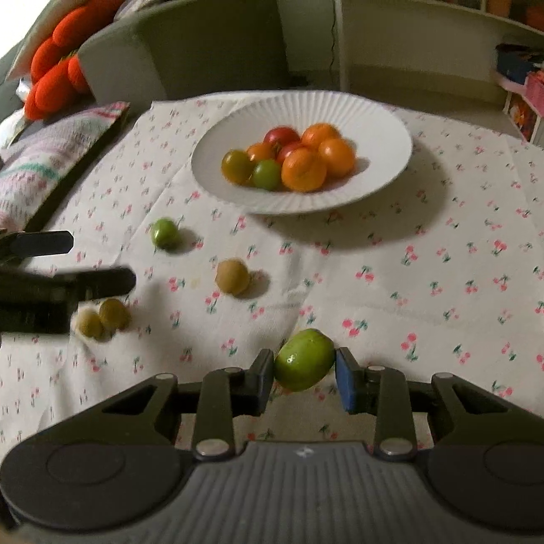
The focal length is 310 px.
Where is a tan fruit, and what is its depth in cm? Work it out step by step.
Position in the image: (232, 277)
Opposite edges: (222, 261), (244, 294)
Span in pixels = √((244 - 222)² + (294 - 261)²) = 40 px
True span ≈ 3.0 cm
Distance = focal length · true span / span in pixels = 310 · 3.0 / 40 = 23.2 cm
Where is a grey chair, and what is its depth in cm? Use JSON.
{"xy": [206, 46], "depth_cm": 48.8}
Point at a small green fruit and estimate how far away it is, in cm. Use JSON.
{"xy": [165, 233], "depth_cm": 25.4}
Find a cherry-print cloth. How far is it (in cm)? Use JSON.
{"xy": [474, 272], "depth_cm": 22.3}
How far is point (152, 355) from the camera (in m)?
0.214
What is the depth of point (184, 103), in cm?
43.3
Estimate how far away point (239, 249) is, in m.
0.260
